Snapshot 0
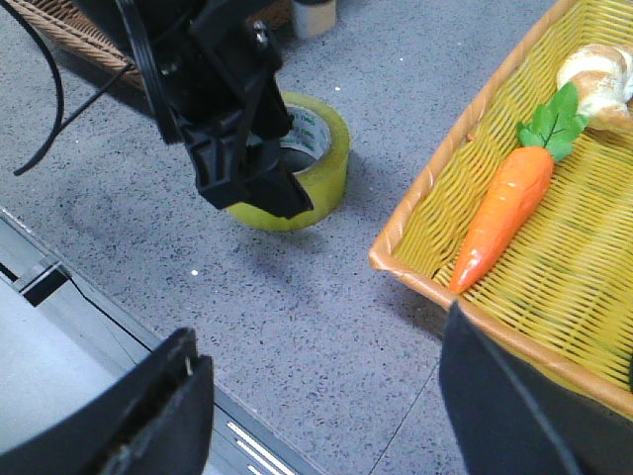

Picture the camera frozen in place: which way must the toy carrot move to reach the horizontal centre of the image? Left.
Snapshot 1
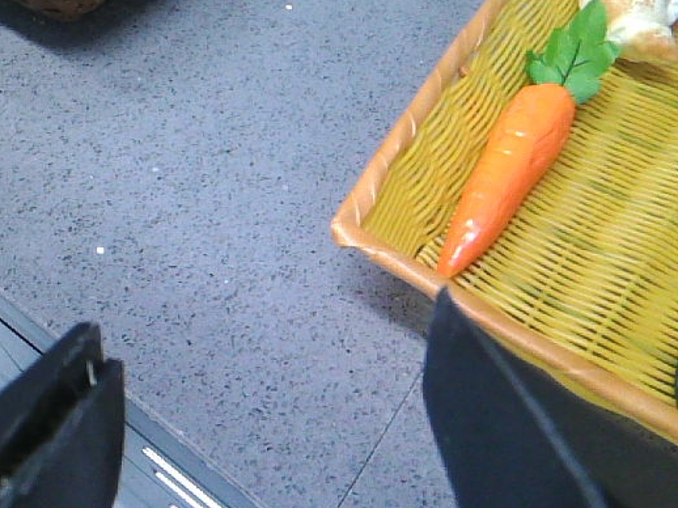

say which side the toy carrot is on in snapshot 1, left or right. Right.
